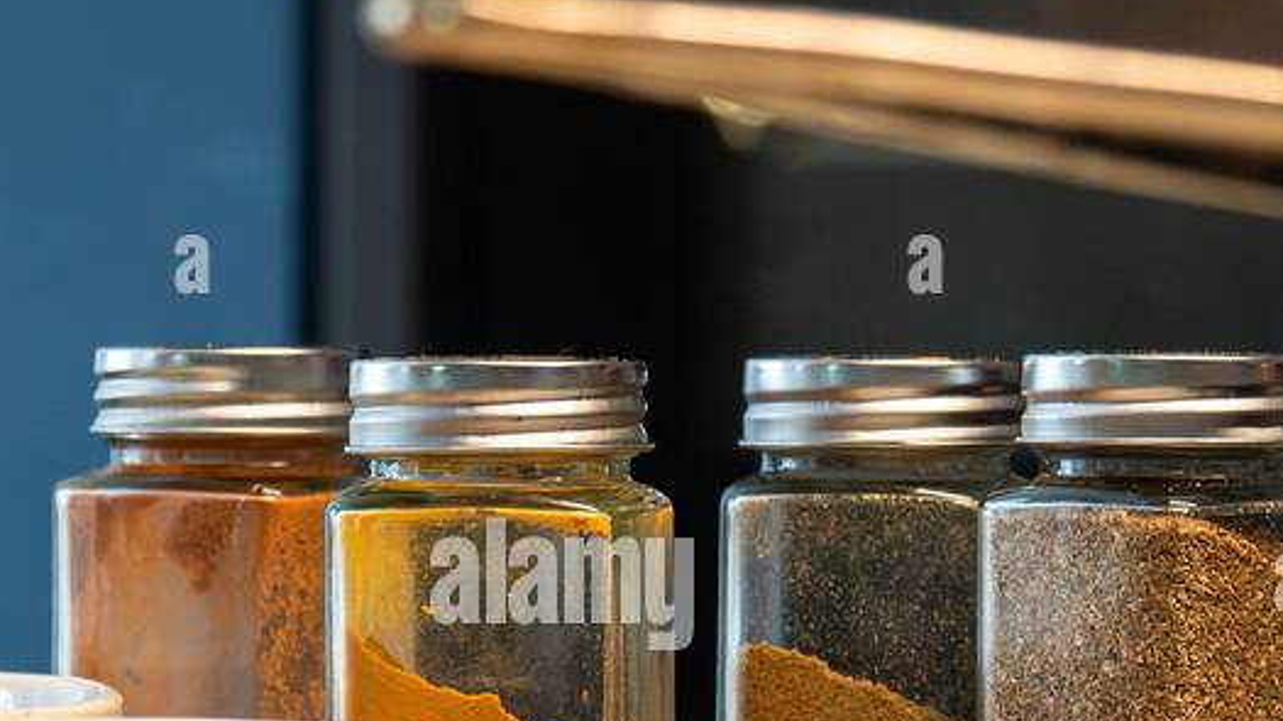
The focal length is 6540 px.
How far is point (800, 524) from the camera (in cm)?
98.7
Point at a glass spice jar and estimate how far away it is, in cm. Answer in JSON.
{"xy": [529, 688], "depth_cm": 94.0}
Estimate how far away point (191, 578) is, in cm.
100.4
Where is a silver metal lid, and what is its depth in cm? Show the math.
Position in the image: (499, 406)
Endpoints: (353, 406), (646, 406)
Size in the image = 646 - 353 = 293 px
Physical size ≈ 4.2 cm
Distance = focal length × physical size / size in the image = 6540 × 4.2 / 293 = 93.7 cm
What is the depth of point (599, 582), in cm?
94.3
